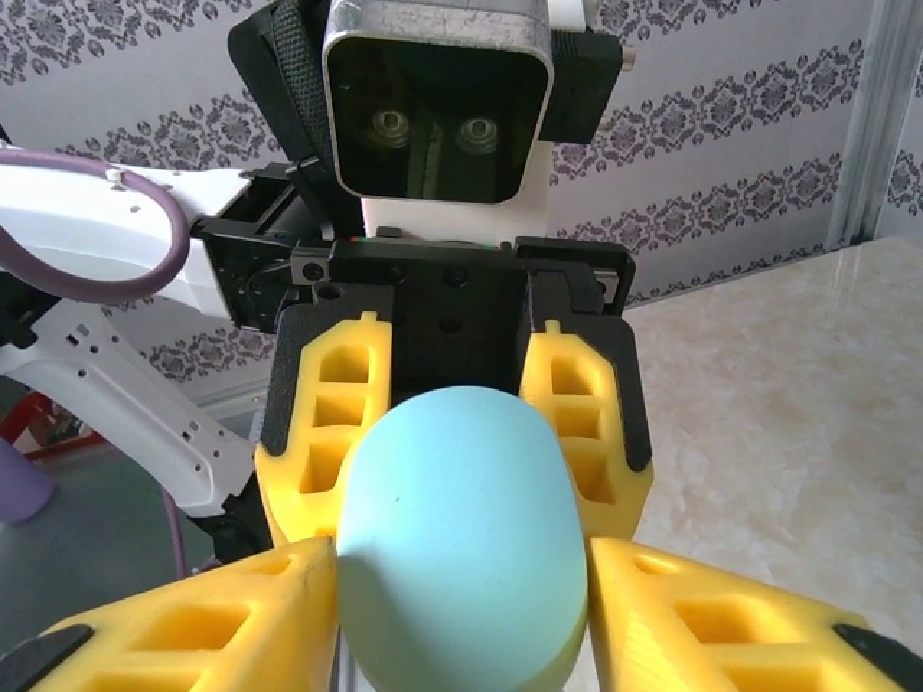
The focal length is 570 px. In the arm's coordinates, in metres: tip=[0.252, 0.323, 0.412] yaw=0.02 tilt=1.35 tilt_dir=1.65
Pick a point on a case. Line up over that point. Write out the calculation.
Case: pixel (462, 535)
Where the gripper would land: (465, 566)
Error right in the image ≈ 0.001 m
Error up in the image ≈ 0.001 m
Image right, in the arm's axes = (cos(yaw), sin(yaw)) = (cos(0.02), sin(0.02)) = (1.000, 0.020)
Image up, in the arm's axes = (-sin(yaw), cos(yaw)) = (-0.020, 1.000)
Move = error right × image right + error up × image up = 0.001 × (1.000, 0.020) + 0.001 × (-0.020, 1.000) = (0.001, 0.001) m
New position = tip + move = (0.252, 0.323) + (0.001, 0.001) = (0.253, 0.324) m
Distance to move = √(0.001² + 0.001²) = 0.001 m
Lined up before moving (within 0.02 m)? 0.001 < 0.02, so yes
